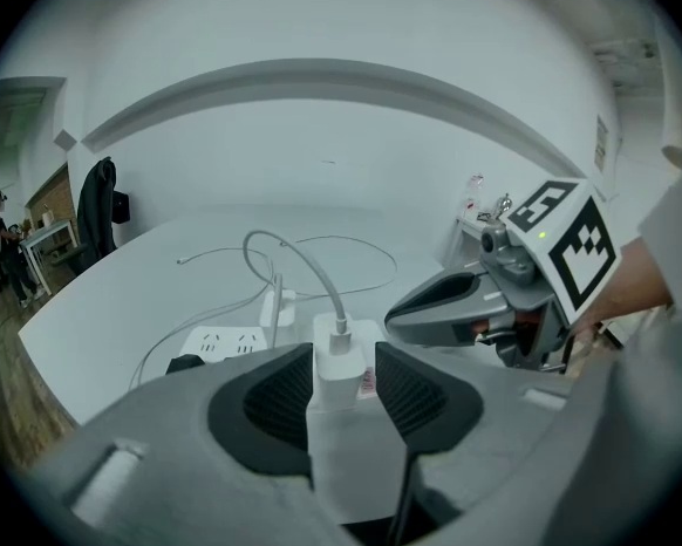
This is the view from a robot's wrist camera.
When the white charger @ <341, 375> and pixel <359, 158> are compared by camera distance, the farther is pixel <359, 158>.
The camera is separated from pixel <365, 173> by 0.908 metres.
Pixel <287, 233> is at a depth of 0.530 metres.
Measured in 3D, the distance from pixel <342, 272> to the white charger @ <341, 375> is 0.275 metres.
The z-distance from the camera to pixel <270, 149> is 0.830 metres.
